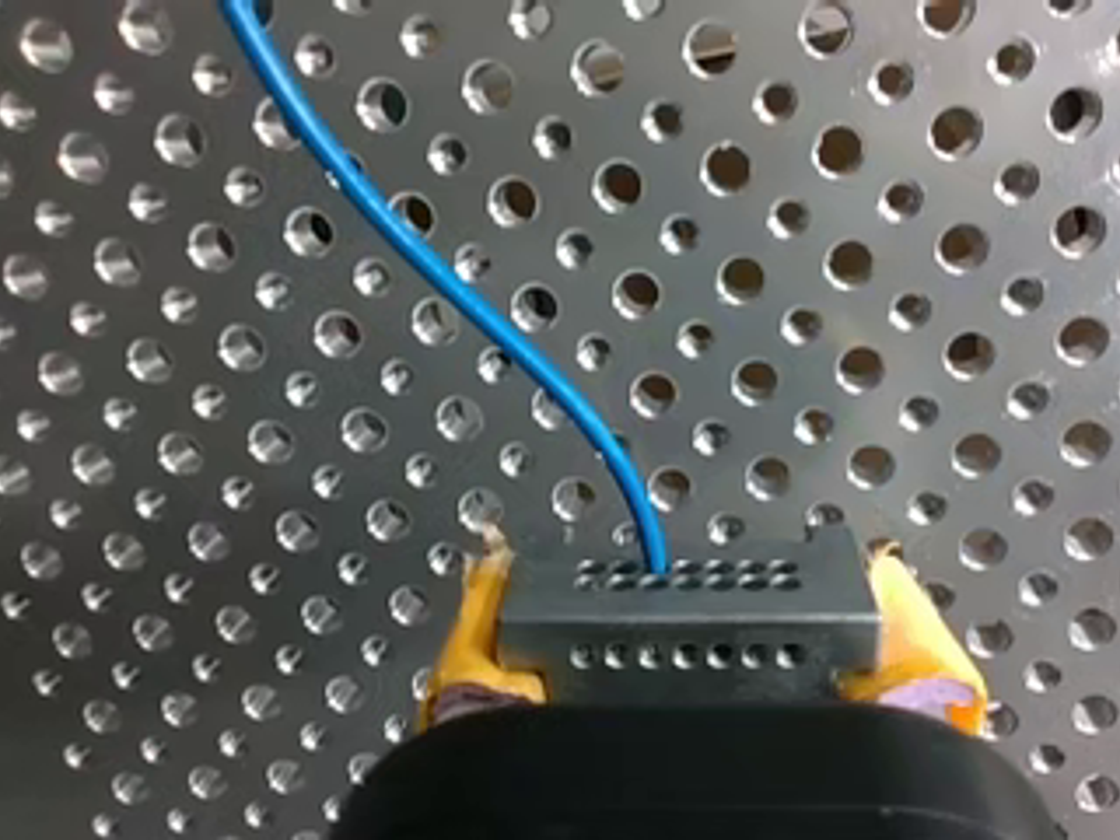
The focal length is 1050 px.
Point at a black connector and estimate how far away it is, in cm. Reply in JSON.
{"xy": [694, 638], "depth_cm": 11.2}
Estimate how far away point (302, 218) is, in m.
0.20
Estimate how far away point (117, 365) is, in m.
0.21
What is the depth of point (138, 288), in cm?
20.9
